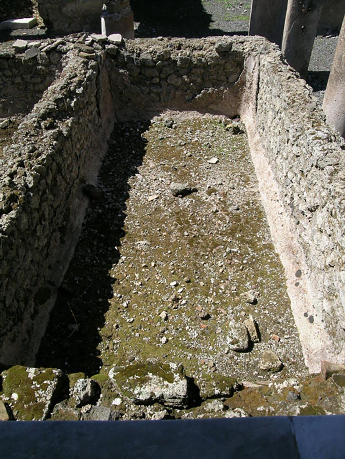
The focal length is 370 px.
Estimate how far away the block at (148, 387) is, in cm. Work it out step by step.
Edge pixels: (110, 381), (188, 386)
True size ≈ 24.8 cm
Size in pixels = √((188 - 110)² + (386 - 381)²) = 78 px
Depth = focal length × true size / size in pixels = 370 × 24.8 / 78 = 117.6 cm
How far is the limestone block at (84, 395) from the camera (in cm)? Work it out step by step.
Edge pixels: (69, 393), (99, 393)
True size ≈ 9.6 cm
Size in pixels = 99 - 69 = 30 px
Depth = focal length × true size / size in pixels = 370 × 9.6 / 30 = 118.4 cm
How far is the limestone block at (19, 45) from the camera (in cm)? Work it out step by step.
Edge pixels: (12, 44), (27, 44)
True size ≈ 15.9 cm
Size in pixels = 27 - 12 = 15 px
Depth = focal length × true size / size in pixels = 370 × 15.9 / 15 = 392.2 cm
